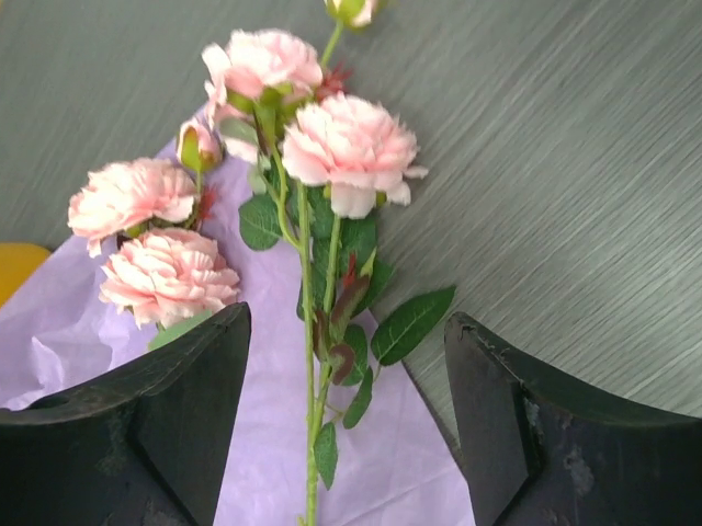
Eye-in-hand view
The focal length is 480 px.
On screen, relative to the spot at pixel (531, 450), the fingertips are higher.
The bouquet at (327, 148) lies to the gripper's left.
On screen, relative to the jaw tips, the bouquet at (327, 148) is higher.
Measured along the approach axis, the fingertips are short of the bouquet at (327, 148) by 10.1 centimetres.
